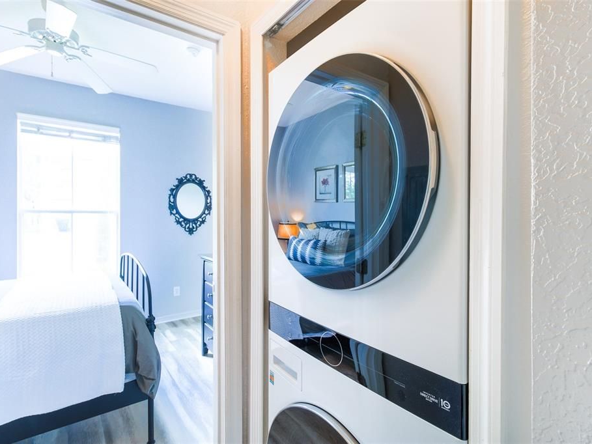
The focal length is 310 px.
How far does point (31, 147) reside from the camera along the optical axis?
296cm

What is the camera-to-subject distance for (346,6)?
0.80m

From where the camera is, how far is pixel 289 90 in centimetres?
91

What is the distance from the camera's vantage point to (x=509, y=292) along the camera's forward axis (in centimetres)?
47

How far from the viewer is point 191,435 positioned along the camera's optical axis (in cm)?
190

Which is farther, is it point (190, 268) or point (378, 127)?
point (190, 268)

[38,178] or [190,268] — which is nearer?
[38,178]

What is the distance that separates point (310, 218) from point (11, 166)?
132 inches

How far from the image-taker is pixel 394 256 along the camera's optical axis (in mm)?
595

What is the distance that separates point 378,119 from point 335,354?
56 cm

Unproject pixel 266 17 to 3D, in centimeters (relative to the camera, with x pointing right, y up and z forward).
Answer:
(-10, 67, 101)

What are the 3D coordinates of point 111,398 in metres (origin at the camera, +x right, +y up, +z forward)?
(-1.05, -1.01, 1.76)

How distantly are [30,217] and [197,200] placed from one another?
5.24ft

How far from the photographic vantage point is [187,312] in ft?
12.6

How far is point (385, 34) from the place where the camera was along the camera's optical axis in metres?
0.63

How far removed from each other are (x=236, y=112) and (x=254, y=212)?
0.37 meters

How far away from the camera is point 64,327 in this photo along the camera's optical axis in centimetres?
161

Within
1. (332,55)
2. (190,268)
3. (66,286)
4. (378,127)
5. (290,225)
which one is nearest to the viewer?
(378,127)

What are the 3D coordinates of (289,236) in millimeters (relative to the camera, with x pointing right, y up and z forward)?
(-19, -43, 895)

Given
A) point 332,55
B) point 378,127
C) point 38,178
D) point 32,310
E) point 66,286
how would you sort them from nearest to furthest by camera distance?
point 378,127 → point 332,55 → point 32,310 → point 66,286 → point 38,178

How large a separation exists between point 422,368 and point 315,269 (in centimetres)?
32

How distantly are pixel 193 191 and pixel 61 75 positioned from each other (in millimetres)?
1632

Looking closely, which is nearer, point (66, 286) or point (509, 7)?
point (509, 7)
